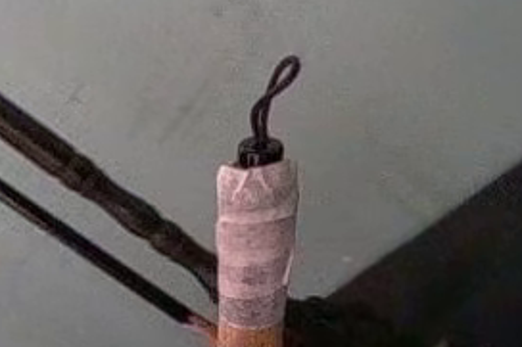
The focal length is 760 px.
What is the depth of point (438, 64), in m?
0.399
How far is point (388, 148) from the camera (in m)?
0.440
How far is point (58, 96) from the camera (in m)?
0.474
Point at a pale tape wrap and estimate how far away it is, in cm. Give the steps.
Location: (258, 198)
Opposite edges: (217, 244), (294, 244)
Span in pixels = 294 - 217 = 77 px
Actual span: about 1.4 cm
Depth = focal length * actual span / span in pixels = 760 * 1.4 / 77 = 13.8 cm
